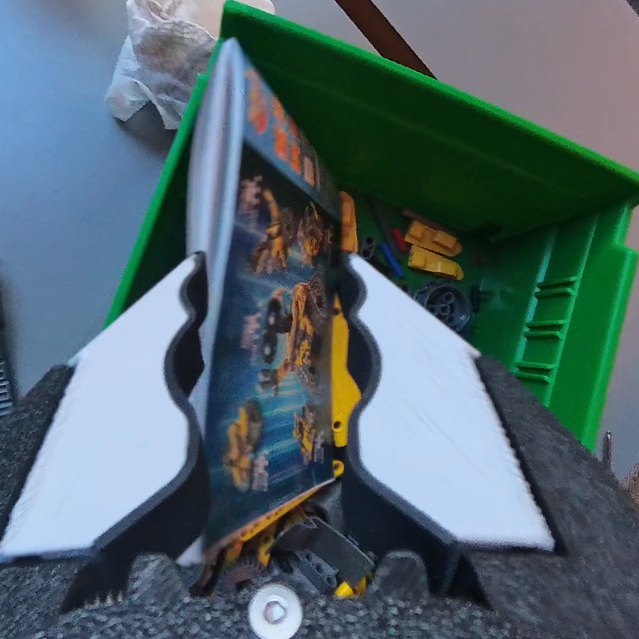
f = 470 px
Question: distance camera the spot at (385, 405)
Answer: 85 mm.

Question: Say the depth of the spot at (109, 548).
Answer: 60 mm.

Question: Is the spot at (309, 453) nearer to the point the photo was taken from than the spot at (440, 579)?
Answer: No.

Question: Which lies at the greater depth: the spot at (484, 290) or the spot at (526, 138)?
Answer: The spot at (484, 290).

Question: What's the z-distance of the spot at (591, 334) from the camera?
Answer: 236 mm.

